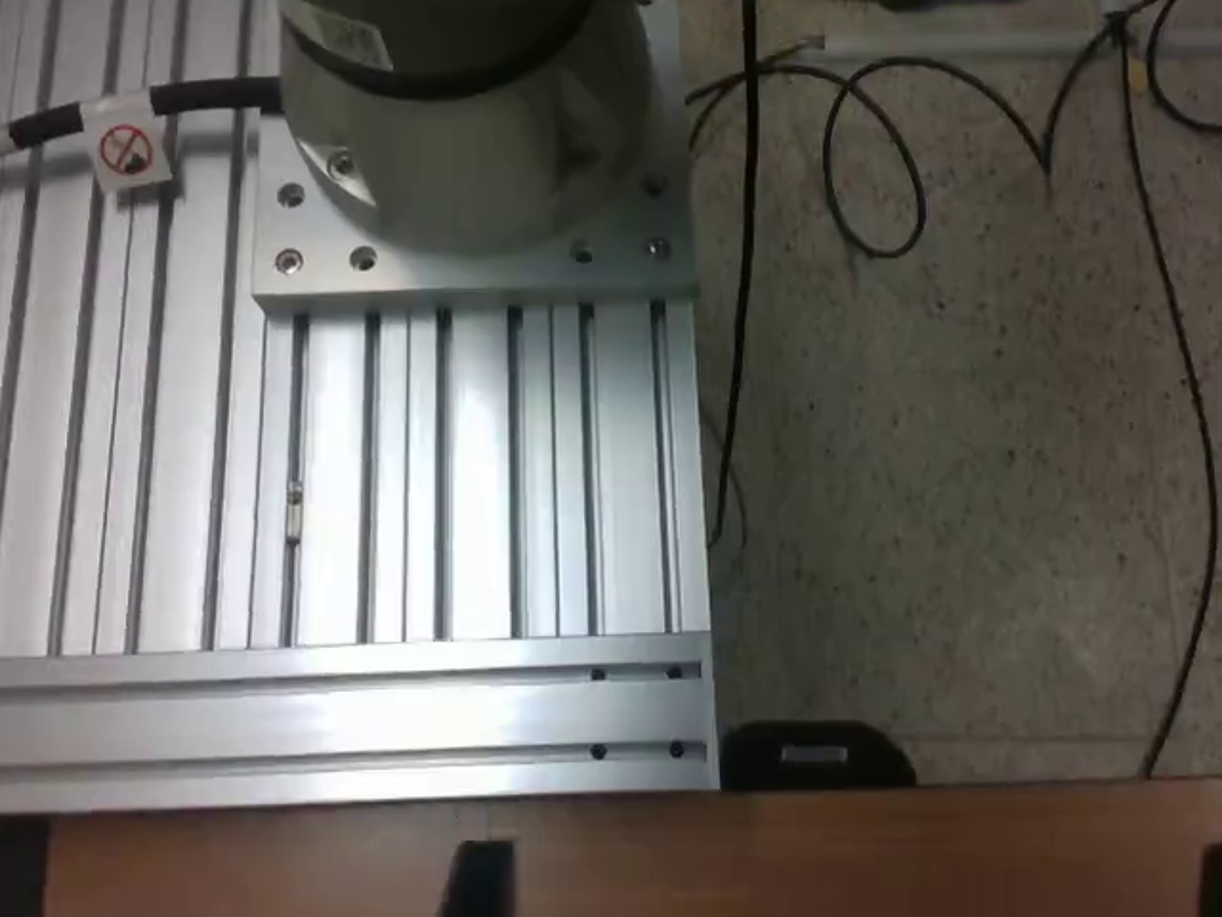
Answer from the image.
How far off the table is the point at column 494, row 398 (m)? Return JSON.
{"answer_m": 0.00}
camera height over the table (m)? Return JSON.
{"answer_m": 0.46}
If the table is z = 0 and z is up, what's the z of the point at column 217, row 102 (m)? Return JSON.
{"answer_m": 0.02}
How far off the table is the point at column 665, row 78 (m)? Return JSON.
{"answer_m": 0.02}
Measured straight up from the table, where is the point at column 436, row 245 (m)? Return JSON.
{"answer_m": 0.03}
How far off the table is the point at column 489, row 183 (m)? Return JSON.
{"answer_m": 0.06}
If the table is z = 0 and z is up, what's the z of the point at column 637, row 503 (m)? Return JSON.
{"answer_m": 0.00}
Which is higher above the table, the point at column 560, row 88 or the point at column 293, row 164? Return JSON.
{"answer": "point at column 560, row 88"}
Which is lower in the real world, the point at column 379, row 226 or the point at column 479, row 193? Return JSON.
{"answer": "point at column 379, row 226"}
